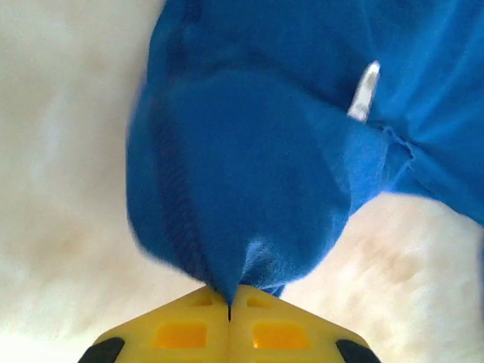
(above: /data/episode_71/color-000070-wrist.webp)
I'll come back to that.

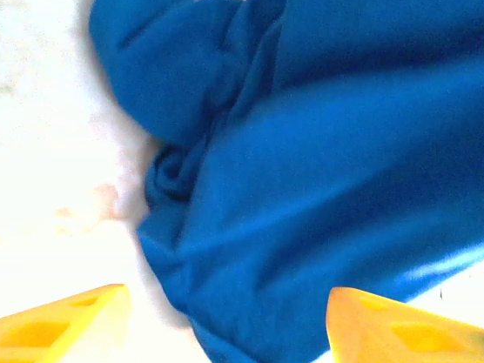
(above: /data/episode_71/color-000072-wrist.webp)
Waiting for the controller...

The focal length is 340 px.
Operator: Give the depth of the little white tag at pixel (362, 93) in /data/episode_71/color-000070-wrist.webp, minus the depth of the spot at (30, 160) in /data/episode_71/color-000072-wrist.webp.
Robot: 1.5 inches
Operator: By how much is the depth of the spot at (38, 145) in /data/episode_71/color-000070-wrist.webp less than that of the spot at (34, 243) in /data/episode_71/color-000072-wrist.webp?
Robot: 1.2 inches
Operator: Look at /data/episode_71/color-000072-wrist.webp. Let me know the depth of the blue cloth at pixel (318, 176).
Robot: approximately 6.7 inches
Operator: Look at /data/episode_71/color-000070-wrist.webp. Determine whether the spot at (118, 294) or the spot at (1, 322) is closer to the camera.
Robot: the spot at (1, 322)
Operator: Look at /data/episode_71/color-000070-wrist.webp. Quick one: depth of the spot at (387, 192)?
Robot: approximately 10.3 inches
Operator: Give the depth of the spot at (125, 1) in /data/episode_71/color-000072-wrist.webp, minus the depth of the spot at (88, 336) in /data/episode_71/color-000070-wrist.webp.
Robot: 1.8 inches
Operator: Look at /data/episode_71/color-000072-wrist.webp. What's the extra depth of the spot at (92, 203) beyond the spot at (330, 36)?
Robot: approximately 1.4 inches
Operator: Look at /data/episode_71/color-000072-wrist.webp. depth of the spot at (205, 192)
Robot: approximately 7.3 inches
